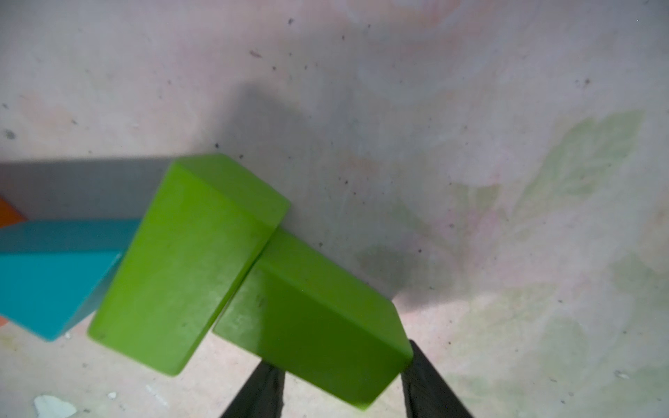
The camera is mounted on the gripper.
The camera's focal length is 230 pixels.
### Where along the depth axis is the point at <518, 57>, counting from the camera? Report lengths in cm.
8.3 cm, roughly.

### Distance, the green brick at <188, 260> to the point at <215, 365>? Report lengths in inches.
Close to 3.0 in.

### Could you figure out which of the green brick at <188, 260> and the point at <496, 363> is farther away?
My answer is the point at <496, 363>.

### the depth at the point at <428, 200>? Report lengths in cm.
Approximately 9.6 cm.

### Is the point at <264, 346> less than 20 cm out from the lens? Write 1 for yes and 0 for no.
1

